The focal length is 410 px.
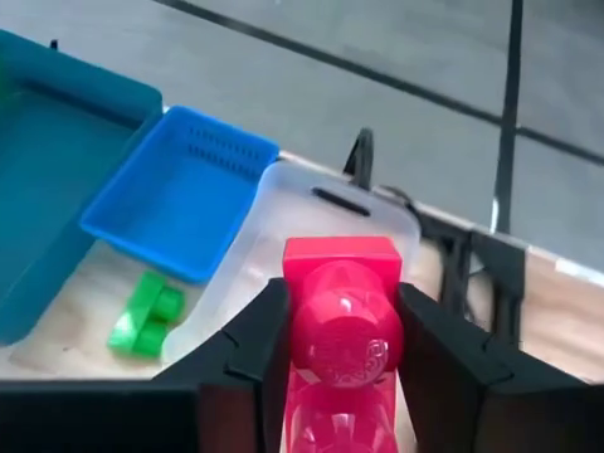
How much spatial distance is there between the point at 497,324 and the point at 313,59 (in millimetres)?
1803

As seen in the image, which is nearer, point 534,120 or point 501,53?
point 534,120

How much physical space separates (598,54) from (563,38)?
22.9cm

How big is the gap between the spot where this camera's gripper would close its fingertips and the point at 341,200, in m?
0.27

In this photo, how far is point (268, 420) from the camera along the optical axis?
0.229 feet

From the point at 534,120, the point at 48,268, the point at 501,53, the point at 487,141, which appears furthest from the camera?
the point at 501,53

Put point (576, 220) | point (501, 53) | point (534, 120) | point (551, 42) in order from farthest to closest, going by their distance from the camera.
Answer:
1. point (551, 42)
2. point (501, 53)
3. point (534, 120)
4. point (576, 220)

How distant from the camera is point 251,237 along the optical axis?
0.39 m

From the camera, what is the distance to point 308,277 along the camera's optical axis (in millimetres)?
105

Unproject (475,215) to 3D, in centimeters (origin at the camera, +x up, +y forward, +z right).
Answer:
(4.2, 161.1, 68.5)

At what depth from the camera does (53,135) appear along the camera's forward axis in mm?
419

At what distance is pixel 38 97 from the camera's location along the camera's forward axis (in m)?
0.44

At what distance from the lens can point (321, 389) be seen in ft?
0.35

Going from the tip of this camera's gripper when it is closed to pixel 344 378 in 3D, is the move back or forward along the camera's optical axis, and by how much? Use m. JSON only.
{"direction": "back", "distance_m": 0.019}

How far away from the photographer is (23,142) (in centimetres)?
40.8

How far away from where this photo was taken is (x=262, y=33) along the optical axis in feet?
6.52

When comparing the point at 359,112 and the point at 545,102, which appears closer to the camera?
the point at 359,112

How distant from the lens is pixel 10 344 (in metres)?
0.31

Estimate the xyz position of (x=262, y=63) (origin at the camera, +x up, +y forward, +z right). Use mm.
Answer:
(744, 1869, -181)

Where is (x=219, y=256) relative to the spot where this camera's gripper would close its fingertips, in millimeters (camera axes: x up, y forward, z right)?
(-4, 212, -76)

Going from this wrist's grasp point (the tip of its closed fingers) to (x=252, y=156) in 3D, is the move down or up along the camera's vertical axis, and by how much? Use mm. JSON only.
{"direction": "up", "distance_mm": 88}

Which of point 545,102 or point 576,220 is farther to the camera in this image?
point 545,102

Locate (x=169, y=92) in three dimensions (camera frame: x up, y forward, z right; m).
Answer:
(0.550, 1.679, -0.545)

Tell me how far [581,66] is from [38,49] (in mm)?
2832

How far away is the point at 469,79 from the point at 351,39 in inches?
25.17

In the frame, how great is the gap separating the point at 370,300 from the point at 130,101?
15.40 inches

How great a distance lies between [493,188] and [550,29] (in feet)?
4.96
